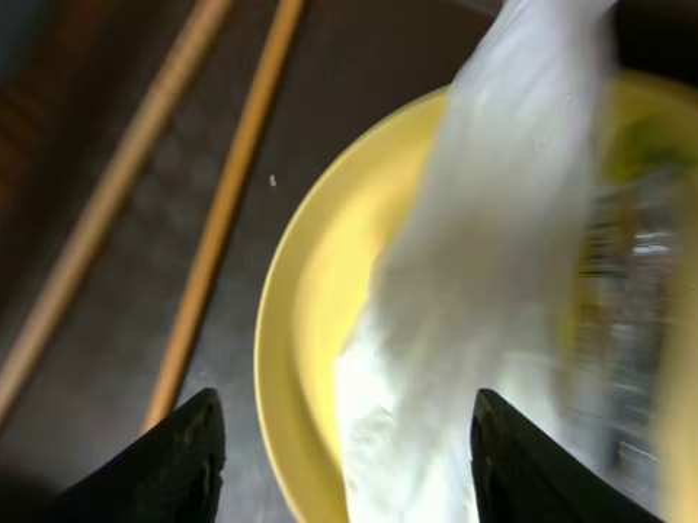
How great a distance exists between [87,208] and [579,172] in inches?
6.98

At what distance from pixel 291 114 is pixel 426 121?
0.05 m

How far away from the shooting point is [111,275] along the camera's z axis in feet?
0.60

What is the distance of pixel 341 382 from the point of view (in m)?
0.17

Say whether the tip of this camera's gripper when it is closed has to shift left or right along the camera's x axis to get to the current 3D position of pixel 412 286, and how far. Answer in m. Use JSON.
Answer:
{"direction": "right", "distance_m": 0.022}

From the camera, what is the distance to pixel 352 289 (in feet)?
0.56

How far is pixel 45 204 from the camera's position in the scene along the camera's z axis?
18.9 centimetres

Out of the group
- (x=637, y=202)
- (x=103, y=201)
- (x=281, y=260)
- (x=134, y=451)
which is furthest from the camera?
(x=103, y=201)

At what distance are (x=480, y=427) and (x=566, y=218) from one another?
72 mm

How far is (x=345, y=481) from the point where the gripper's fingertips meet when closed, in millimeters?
83

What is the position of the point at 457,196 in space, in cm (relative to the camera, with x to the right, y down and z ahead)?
(3.3, -2.0, 14.6)

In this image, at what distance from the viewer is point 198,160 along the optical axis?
0.18m

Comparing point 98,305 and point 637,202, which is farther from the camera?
point 98,305

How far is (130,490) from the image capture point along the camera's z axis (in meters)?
0.06

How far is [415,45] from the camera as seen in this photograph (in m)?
0.17

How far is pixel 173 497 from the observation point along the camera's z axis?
7.8 centimetres

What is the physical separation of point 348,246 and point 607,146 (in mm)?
87

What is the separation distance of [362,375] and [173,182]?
0.10 m

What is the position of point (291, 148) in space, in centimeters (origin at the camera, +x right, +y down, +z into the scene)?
(-2.2, -4.2, 17.7)

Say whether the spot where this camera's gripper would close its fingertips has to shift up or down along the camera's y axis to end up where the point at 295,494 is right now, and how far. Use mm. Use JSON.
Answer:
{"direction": "down", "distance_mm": 47}

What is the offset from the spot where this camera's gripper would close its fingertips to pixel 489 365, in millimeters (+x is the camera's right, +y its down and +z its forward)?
(45, -2, 50)

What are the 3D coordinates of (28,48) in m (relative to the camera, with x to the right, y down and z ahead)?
(-0.136, -0.090, 0.196)

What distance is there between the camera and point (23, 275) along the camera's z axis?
0.618 feet

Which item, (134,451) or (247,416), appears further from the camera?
(247,416)

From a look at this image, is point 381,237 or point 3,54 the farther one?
point 3,54

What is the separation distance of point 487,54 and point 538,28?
0.01 metres

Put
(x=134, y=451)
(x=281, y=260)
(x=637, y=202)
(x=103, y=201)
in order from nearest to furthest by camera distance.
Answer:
1. (x=134, y=451)
2. (x=637, y=202)
3. (x=281, y=260)
4. (x=103, y=201)
